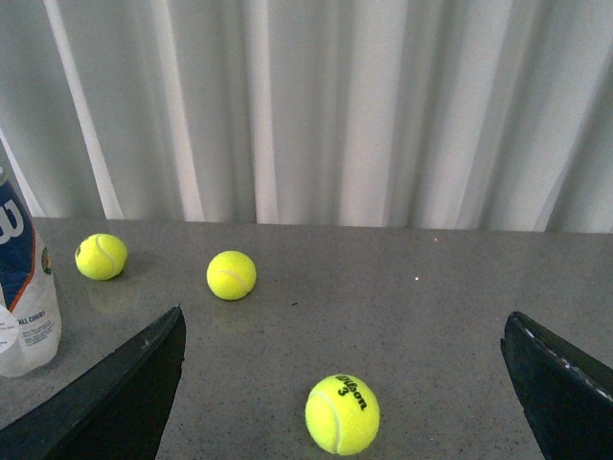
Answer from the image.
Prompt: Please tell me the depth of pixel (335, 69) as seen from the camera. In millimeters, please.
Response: Pixel (335, 69) is at a depth of 614 millimeters.

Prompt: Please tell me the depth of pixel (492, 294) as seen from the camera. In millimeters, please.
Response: Pixel (492, 294) is at a depth of 562 millimeters.

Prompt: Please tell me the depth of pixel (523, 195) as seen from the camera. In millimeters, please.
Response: Pixel (523, 195) is at a depth of 719 millimeters.

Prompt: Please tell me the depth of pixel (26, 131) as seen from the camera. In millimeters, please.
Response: Pixel (26, 131) is at a depth of 645 millimeters.

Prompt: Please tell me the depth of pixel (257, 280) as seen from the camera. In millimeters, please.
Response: Pixel (257, 280) is at a depth of 578 millimeters.

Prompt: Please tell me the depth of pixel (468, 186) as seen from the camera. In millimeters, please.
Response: Pixel (468, 186) is at a depth of 698 millimeters.

